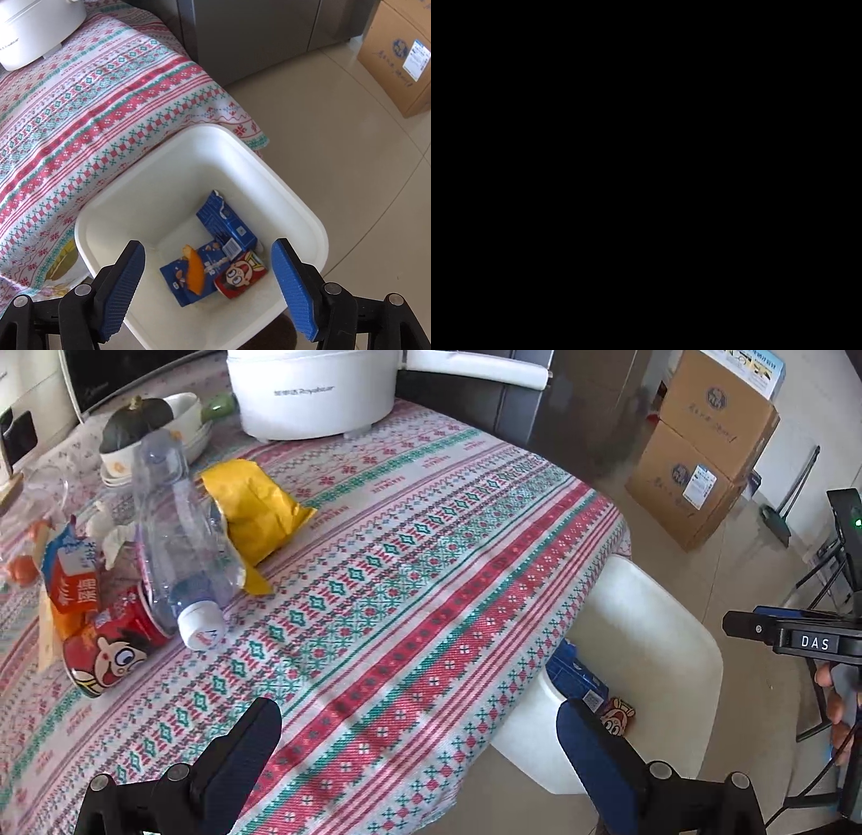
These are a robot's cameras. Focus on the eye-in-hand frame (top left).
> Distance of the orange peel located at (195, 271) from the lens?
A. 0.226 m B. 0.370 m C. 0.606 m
B.
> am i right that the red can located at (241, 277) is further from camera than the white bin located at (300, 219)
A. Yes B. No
A.
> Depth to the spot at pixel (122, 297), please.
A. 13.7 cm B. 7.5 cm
B.
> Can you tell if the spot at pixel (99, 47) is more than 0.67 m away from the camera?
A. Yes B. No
B.
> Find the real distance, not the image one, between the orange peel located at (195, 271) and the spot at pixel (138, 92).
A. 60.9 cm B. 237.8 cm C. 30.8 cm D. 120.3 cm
C.
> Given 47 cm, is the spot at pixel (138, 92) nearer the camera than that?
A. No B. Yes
B.
